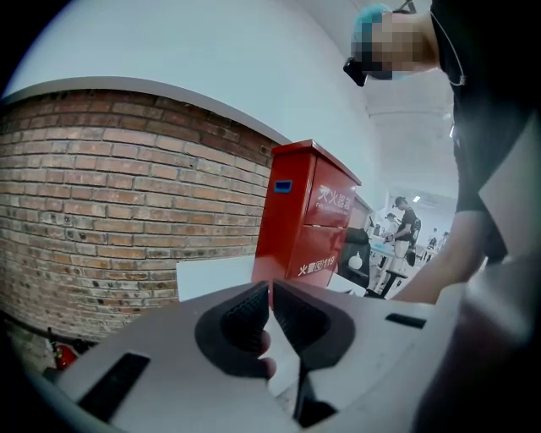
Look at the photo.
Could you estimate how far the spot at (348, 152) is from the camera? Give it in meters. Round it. 1.08 meters.
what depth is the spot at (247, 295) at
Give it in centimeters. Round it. 8 centimeters.
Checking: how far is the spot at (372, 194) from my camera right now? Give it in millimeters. 2091 millimeters.
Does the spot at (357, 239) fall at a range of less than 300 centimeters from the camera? Yes.
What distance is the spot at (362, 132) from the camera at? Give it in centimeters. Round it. 127 centimeters.
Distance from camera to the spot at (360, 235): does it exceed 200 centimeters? No.
